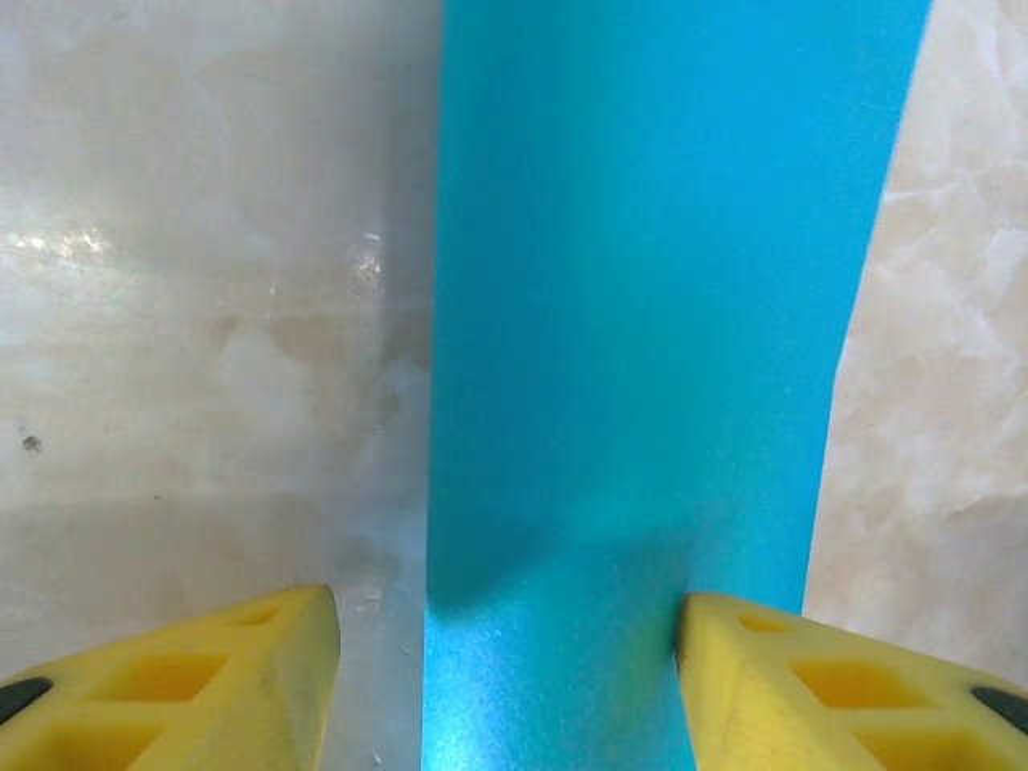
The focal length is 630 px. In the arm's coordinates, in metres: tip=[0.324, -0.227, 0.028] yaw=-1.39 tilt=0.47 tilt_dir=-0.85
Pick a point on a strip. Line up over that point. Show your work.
Strip: at (643, 322)
Spot straight below the gripper: (493, 601)
Gap right in the picture ≈ 0.024 m
Gap up in the picture ≈ 0.043 m
Picture right, in the arm's axes = (cos(yaw), sin(yaw)) = (cos(-1.39), sin(-1.39)) = (0.180, -0.984)
Picture up, in the arm's axes = (-sin(yaw), cos(yaw)) = (0.984, 0.180)
Move = gap right × picture right + gap up × picture up = 0.024 × (0.180, -0.984) + 0.043 × (0.984, 0.180) = (0.047, -0.016) m
Target = tip + move = (0.324, -0.227) + (0.047, -0.016) = (0.371, -0.243) m
Distance to move = √(0.047² + (-0.016)²) = 0.050 m
Already lined up (within 0.02 m)? 0.050 ≥ 0.02, so no
